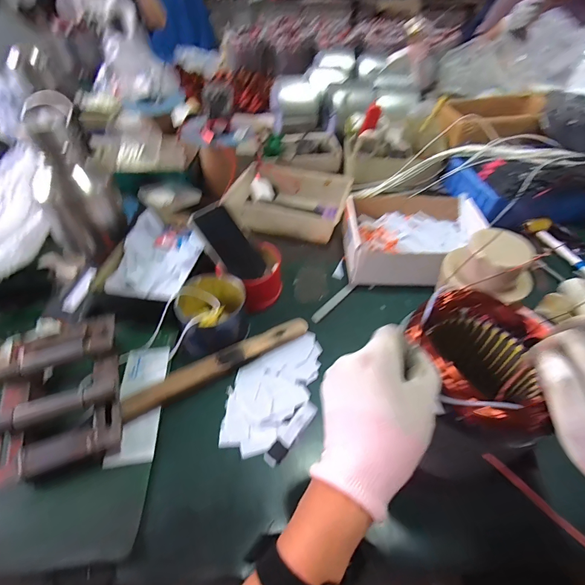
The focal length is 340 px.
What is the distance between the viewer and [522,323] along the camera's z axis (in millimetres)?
343

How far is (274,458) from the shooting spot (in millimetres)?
405

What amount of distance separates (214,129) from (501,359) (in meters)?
0.681

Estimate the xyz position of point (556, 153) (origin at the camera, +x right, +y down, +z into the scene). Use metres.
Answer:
(0.544, -0.286, 0.706)

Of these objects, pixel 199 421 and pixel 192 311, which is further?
pixel 192 311

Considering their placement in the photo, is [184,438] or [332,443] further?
[184,438]

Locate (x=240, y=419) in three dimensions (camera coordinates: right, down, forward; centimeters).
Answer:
(-6.6, 16.2, 43.5)

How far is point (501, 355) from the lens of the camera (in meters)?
0.364

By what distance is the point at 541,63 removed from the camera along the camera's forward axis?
1141 mm

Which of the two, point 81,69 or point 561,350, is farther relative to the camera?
point 81,69

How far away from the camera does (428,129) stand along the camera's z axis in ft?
2.830

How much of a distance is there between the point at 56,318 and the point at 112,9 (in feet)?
5.955

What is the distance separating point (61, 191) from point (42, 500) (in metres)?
0.440

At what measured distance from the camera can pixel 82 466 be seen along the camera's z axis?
1.296ft

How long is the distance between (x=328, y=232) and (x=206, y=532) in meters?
0.520

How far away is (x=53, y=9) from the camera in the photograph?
1547 millimetres

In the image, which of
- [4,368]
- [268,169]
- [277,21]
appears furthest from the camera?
[277,21]

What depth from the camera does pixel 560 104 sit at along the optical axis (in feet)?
2.396

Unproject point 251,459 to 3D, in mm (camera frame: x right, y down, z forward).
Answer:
(-49, 197, 405)

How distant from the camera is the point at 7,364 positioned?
0.434 metres

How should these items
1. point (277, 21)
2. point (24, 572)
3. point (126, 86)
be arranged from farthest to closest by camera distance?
point (277, 21) → point (126, 86) → point (24, 572)

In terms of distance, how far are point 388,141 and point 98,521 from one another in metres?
0.872

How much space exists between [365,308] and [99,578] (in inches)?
18.67
